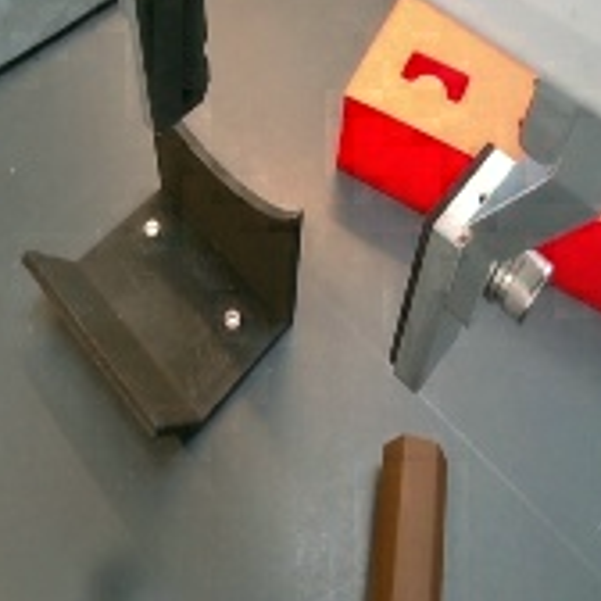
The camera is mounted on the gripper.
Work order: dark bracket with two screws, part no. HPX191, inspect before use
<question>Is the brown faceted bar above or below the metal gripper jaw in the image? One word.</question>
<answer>Below</answer>
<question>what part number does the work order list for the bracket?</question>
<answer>HPX191</answer>
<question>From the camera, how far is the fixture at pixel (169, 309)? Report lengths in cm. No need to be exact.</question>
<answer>33 centimetres</answer>
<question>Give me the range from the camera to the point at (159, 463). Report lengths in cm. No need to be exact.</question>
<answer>30 centimetres</answer>
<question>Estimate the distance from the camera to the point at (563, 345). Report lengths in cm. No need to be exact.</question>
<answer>35 centimetres</answer>
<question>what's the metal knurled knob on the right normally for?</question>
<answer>tightening or loosening by hand</answer>
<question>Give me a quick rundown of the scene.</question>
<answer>A grey surface with a dark angled bracket-like piece on the left, held down by or fitted with two screws. A box with red sides and a tan top sits at the upper right, partly hidden by a metal gripper part with a knurled knob. A brown faceted bar comes in from the bottom edge.</answer>
